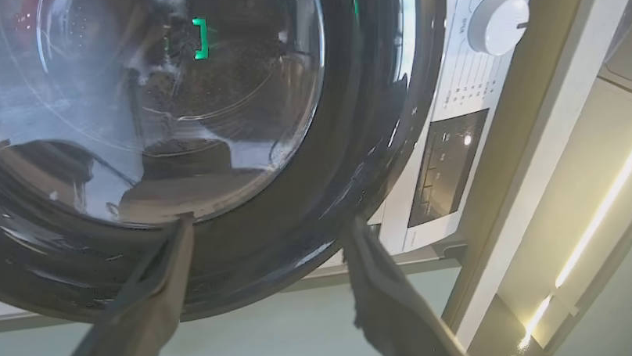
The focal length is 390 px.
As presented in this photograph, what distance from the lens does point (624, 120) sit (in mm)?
1126

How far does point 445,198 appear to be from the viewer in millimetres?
521

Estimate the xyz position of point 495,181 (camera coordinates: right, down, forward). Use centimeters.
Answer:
(23.5, 0.5, 52.9)

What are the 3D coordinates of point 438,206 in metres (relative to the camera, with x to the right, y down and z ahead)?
(0.161, 0.037, 0.526)

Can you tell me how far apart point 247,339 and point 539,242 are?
4.053 feet

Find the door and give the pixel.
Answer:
[381,108]

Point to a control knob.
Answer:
[497,22]

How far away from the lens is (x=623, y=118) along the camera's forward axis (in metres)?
1.130

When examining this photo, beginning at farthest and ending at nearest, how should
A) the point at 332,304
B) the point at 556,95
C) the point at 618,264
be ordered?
1. the point at 618,264
2. the point at 332,304
3. the point at 556,95

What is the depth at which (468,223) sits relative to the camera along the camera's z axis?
1.897 ft

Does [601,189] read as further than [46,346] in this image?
Yes

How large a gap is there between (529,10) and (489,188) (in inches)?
8.98

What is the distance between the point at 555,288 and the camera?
1.390m

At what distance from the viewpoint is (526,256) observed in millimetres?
1490

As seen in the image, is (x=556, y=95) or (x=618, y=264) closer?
(x=556, y=95)

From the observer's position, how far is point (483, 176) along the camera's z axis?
53.4 cm

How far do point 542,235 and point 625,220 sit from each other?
284 millimetres

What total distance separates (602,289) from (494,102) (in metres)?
1.156

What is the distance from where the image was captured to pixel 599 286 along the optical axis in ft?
4.134
